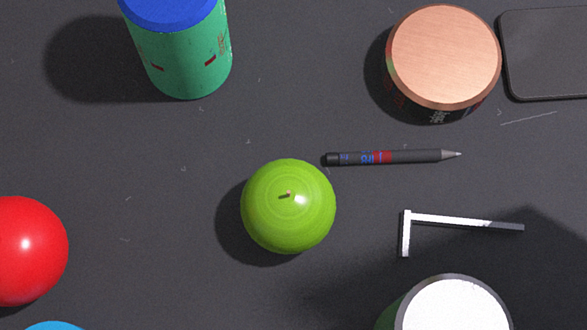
### Is pixel (397, 158) out past 80 centimeters from the camera?
no

### How much distance separates the camera from pixel (446, 311) (cm)?
about 42.2 centimeters

### Is the pen at (388, 156) farther from the camera than pixel (437, 303), or is it the other way around?
the pen at (388, 156)

### From where this photo was taken, how far away is the can at (440, 63) (cm)?
about 55.8 centimeters

### Which would the camera see as farther away: pixel (445, 318) or the hex key at (449, 222)?
the hex key at (449, 222)

